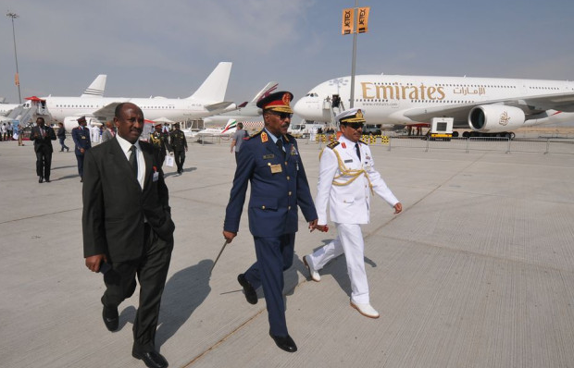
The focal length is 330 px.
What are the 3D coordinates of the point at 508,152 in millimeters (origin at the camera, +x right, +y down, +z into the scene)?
(11577, -1669, 16474)

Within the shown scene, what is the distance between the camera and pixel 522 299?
10.0ft

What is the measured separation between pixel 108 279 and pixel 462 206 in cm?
621

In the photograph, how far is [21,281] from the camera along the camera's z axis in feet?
11.4

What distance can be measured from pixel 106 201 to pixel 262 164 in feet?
3.51

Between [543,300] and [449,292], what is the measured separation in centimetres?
85

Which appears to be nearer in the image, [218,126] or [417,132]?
[417,132]

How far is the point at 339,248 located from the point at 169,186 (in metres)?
6.25

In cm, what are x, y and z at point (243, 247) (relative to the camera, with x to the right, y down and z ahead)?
(-58, 85, 443)

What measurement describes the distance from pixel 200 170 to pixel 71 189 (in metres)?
3.84

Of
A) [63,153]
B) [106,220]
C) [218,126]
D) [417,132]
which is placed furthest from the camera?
[218,126]

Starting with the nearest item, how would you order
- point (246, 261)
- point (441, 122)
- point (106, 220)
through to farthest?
point (106, 220) → point (246, 261) → point (441, 122)

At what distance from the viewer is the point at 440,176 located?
9809 mm

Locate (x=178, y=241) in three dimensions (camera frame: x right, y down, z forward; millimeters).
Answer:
(-1503, 801, 4597)

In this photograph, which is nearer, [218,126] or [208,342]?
[208,342]

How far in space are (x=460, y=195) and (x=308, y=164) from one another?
20.2 feet

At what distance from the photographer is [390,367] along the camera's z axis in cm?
223

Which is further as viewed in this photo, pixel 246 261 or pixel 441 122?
pixel 441 122

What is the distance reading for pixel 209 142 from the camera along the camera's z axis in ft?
86.4

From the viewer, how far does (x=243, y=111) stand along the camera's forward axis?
6896 centimetres

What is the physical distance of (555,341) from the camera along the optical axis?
2.45 metres

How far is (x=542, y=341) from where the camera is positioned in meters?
2.46

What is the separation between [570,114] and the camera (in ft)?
87.7
